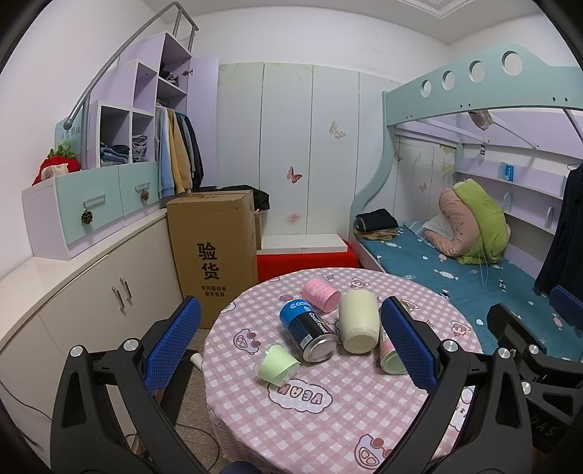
In camera coordinates, the pink cup at (320, 295) has a depth of 45.0 cm.
The camera's distance to the blue mattress at (455, 269) comes out to 114.0 cm.
The camera sees the red step at (306, 260) at a depth of 156.5 cm.
The distance from the camera to the point at (310, 368) is 32.0 cm.
